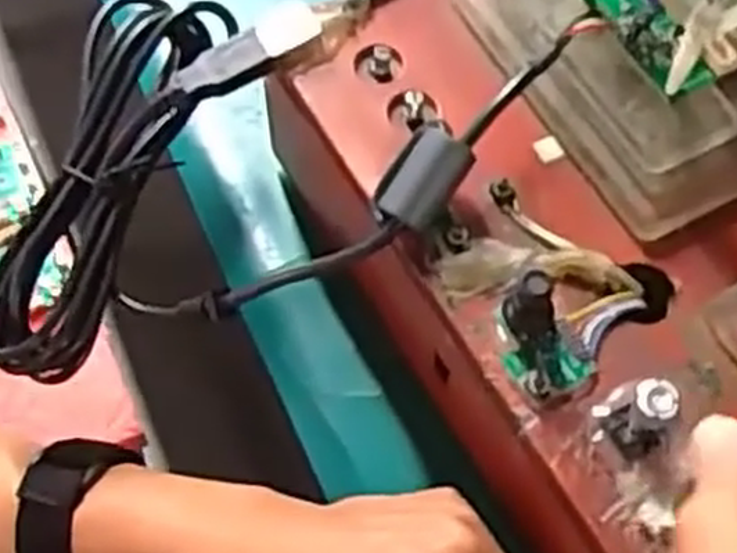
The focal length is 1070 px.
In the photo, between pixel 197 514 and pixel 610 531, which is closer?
pixel 610 531

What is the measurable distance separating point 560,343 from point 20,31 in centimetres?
127.1

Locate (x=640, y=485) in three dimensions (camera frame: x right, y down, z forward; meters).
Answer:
(0.072, 0.056, 0.287)

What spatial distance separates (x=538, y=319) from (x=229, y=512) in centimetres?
12.6

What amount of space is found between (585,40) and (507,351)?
98 millimetres

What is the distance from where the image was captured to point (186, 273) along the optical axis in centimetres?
124.4

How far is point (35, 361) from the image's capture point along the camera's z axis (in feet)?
1.15

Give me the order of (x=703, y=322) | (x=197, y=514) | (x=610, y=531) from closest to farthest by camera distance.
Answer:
1. (x=610, y=531)
2. (x=703, y=322)
3. (x=197, y=514)

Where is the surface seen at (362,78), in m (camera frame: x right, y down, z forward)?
(-0.002, -0.065, 0.359)

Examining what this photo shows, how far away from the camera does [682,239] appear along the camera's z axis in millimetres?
328

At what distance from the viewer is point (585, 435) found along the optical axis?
0.974 ft

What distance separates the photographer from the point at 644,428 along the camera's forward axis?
11.52 inches

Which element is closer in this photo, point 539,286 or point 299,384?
point 539,286

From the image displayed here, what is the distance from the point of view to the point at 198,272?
1.25 m

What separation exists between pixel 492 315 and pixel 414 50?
0.332ft

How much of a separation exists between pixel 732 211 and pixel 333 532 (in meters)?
0.16

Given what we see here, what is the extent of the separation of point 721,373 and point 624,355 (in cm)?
2.7

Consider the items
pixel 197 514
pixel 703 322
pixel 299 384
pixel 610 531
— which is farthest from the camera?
pixel 299 384

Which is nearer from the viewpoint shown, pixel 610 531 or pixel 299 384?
pixel 610 531

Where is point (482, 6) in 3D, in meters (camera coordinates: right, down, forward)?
(0.037, -0.088, 0.361)

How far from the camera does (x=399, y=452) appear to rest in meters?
0.38

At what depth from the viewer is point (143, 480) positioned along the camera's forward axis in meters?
0.37

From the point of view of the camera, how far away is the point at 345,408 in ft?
1.25
